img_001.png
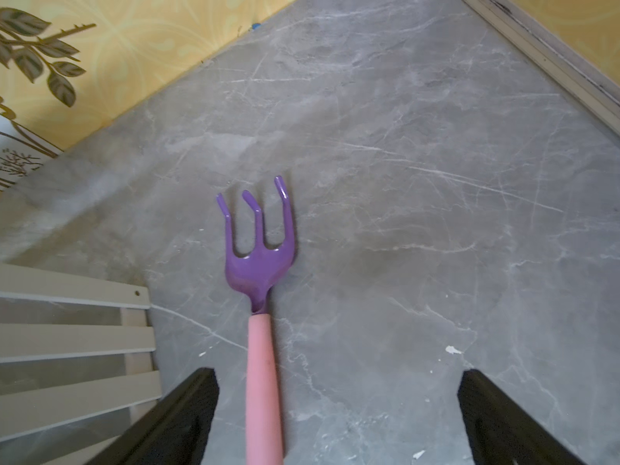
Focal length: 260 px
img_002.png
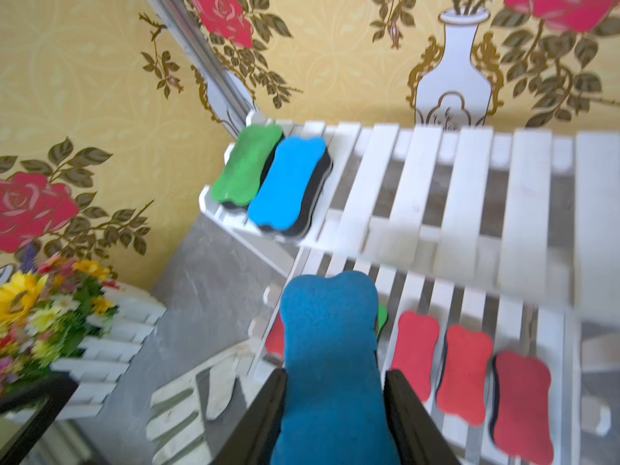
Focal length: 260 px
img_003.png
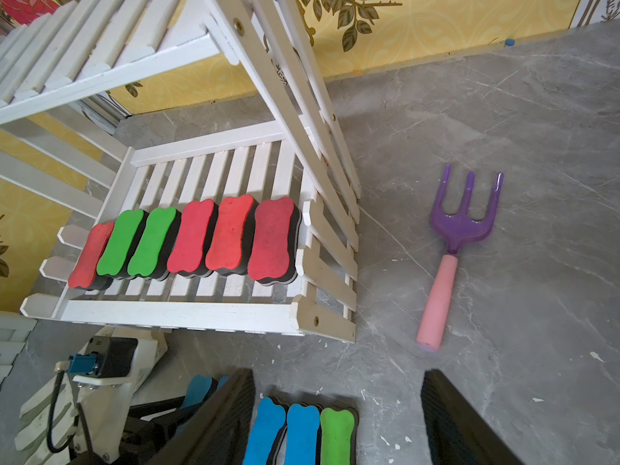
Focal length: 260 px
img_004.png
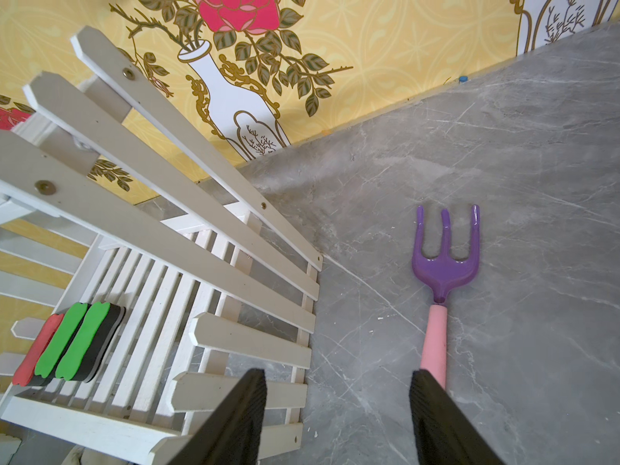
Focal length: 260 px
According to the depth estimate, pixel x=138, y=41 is 44.9 cm from the camera.
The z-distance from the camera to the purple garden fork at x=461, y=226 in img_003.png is 31.0 cm.
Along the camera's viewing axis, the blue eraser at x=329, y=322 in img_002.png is 9.8 cm out.
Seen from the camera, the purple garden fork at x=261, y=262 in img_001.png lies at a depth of 24.3 cm.
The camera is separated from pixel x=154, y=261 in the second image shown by 66.2 cm.
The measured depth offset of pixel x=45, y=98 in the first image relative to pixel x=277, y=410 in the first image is 19.4 cm.
